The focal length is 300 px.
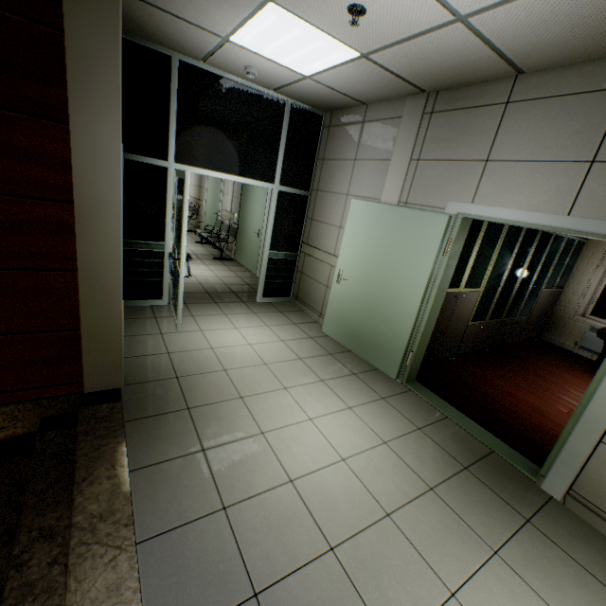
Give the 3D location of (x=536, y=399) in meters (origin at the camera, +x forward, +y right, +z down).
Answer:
(4.08, 3.14, 1.29)

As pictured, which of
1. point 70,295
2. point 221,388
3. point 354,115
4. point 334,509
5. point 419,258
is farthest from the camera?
point 354,115

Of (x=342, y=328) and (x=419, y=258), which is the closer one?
(x=419, y=258)

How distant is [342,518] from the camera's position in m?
2.02

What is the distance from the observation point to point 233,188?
8.38 m

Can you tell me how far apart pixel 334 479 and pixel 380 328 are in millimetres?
2061

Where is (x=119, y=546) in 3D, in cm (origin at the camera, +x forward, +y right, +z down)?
(164, -99, 132)

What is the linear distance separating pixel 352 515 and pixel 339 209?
155 inches

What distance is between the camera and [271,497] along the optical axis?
207 cm

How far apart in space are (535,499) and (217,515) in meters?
2.52

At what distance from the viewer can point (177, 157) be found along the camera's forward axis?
409 centimetres

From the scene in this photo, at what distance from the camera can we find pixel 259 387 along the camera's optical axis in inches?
126

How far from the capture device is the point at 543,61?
2.39 metres

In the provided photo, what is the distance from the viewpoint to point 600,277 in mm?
5941

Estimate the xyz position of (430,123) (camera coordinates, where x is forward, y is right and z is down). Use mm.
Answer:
(3408, 1433, -2018)

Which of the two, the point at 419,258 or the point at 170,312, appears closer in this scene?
the point at 419,258

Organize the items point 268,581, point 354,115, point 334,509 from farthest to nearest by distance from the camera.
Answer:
point 354,115, point 334,509, point 268,581

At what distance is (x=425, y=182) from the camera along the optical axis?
11.4 ft

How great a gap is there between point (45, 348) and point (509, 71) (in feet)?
14.8

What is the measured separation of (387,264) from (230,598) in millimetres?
3308

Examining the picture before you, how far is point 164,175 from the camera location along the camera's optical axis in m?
4.09

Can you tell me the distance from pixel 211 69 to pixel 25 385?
4093 mm
